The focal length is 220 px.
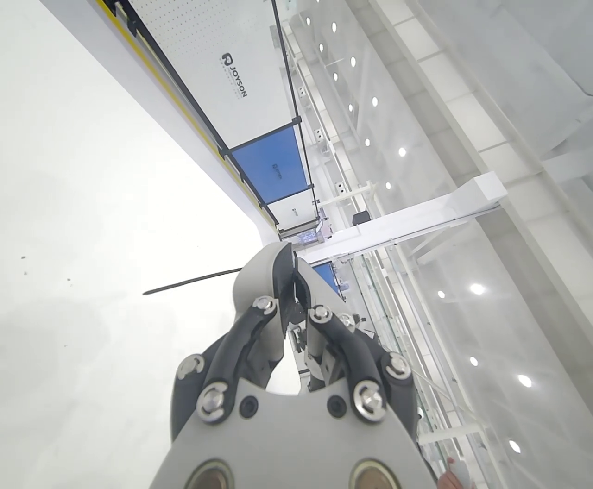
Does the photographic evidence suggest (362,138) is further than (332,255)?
Yes

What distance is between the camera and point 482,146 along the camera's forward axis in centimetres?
202.7

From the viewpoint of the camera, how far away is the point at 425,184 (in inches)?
115.72

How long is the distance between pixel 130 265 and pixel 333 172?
458.7cm

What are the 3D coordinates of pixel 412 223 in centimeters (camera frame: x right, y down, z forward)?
(134.7, -33.7, 238.5)

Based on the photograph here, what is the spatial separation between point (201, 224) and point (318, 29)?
620.8cm

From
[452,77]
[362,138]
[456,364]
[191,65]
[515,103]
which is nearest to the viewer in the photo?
[191,65]

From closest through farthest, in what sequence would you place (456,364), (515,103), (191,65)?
1. (191,65)
2. (515,103)
3. (456,364)

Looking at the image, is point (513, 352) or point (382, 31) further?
point (382, 31)

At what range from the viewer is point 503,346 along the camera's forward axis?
2.511 meters

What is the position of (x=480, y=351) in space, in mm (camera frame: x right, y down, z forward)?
(2680, 1367, 2932)

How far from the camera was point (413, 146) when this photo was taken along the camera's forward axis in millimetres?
2948

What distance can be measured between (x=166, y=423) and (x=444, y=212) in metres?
2.797

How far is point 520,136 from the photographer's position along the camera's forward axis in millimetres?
1829

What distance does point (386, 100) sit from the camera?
3173 millimetres

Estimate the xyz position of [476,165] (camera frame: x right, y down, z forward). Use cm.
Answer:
(186.9, -89.2, 209.9)

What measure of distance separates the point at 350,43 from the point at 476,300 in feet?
14.770

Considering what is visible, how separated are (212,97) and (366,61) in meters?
3.238

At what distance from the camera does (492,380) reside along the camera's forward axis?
110.96 inches

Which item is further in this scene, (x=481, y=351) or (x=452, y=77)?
(x=481, y=351)

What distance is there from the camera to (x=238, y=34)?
117.3cm

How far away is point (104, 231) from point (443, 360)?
16.393 feet

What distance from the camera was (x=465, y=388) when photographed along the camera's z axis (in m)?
3.420
